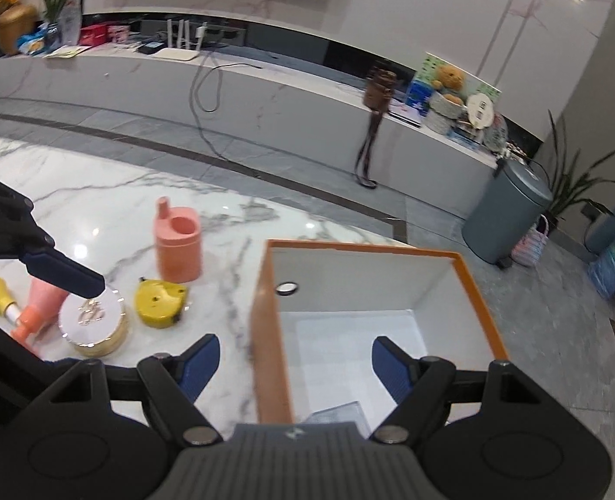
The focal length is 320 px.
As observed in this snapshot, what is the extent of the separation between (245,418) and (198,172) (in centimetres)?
103.6

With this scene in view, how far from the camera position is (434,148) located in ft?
3.944

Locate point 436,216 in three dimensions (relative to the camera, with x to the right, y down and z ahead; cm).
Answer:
(56.2, -14.9, 134.1)

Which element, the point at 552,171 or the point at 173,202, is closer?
the point at 173,202

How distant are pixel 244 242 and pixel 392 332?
0.217 metres

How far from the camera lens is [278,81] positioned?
1158mm

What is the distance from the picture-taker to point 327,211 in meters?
1.162

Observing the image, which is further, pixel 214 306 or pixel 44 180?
pixel 44 180

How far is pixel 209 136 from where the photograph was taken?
131.8 centimetres

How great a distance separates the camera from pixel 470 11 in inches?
37.47

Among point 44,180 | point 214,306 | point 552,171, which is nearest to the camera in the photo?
point 214,306

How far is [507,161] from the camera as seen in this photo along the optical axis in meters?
1.067

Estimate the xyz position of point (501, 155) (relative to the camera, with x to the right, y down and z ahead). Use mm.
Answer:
(890, -441, 1254)

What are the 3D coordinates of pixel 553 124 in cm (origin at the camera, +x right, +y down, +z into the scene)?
(115.4, -60.1, 111.3)

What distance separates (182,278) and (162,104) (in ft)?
4.180

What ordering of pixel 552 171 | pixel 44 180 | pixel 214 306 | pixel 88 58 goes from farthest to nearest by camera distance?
pixel 552 171
pixel 88 58
pixel 44 180
pixel 214 306

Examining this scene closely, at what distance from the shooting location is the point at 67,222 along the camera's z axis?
1.169 ft

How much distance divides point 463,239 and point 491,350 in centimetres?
114.5

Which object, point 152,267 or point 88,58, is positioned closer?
point 152,267

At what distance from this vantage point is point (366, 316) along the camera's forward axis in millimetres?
382

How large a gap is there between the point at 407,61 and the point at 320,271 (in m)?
1.298

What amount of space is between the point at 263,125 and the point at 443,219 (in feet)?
2.848

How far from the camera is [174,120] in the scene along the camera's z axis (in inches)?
52.15
